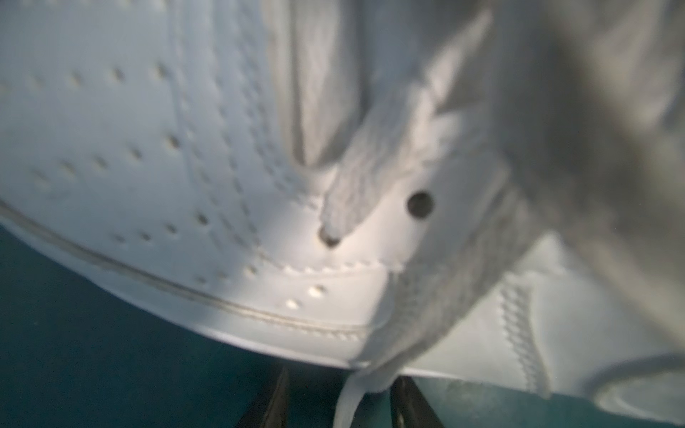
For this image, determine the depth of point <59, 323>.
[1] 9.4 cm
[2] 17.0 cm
[1]
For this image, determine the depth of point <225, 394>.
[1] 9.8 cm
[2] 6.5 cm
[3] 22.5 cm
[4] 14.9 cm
[1]
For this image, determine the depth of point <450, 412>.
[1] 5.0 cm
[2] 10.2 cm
[2]
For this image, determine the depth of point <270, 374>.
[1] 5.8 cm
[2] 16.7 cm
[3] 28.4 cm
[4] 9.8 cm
[4]
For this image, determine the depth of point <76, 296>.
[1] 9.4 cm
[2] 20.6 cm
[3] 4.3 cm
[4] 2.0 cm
[1]
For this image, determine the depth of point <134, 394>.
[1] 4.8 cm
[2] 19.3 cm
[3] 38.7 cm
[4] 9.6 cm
[4]
